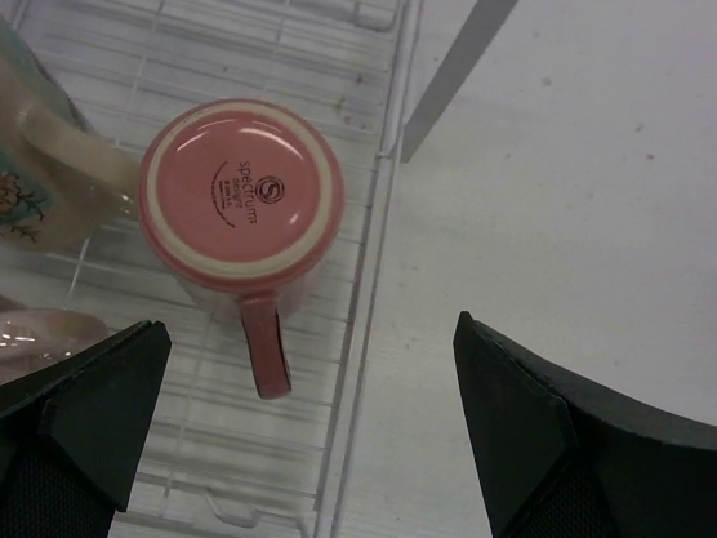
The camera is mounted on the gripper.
### I need to center on the leaf-print mug near (8,155). Shift left or right?
left

### I need to center on the pink mug near (243,191). Shift left or right?
left

### Would the gripper still be short of the leaf-print mug near (8,155) after advancing 4.1 centimetres in the direction it points?
yes

### In gripper-forward terms, how far away is the pink mug near (243,191) from the tips?
8.0 centimetres

